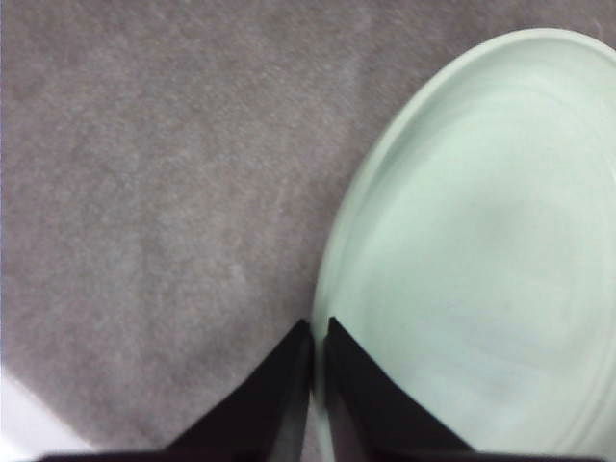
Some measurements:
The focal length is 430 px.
Of the spot at [487, 30] and the spot at [115, 232], which is a longer way from the camera? Answer: The spot at [487, 30]
how far apart the spot at [202, 80] and the spot at [239, 74] Answer: 0.6 inches
Estimate depth: the spot at [7, 195]. Answer: 6.8 inches
Looking at this photo, what's the depth of the spot at [202, 80]? Answer: 7.4 inches
How far does the camera sit from the spot at [239, 74]? Answer: 7.5 inches
